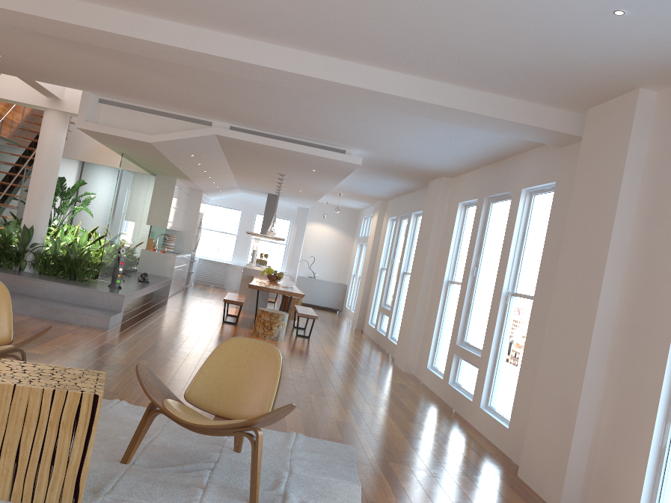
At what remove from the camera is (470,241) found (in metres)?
7.62

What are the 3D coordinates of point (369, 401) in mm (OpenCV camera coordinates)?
(342, 1498, 6617)

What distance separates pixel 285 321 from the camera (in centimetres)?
972

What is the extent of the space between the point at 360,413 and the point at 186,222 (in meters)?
10.0

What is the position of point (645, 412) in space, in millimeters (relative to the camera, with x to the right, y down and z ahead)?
(1766, 919, 3799)

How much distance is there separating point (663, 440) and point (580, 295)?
1156 mm

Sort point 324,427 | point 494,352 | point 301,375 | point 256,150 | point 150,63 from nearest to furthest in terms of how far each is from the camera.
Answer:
point 324,427 < point 150,63 < point 494,352 < point 301,375 < point 256,150

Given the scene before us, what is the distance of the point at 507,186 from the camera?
6.78 metres

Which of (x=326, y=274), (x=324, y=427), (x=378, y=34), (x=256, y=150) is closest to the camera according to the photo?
(x=378, y=34)

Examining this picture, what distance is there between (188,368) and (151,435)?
2.34 meters

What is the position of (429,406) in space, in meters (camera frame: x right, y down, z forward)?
(0.98, 1.63, 6.99)

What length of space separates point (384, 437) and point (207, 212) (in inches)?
497

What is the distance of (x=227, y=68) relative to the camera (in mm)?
5147

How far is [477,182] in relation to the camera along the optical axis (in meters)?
7.81

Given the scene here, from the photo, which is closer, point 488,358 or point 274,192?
point 488,358

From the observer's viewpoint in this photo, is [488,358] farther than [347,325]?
No

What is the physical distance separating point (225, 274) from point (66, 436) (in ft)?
49.0

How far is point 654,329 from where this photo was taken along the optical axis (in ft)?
12.7

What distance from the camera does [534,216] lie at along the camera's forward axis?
624 cm

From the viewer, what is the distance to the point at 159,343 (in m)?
7.54

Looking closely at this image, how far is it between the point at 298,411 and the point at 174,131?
159 inches

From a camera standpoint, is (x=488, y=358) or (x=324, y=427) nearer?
(x=324, y=427)

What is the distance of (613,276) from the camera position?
4.31m
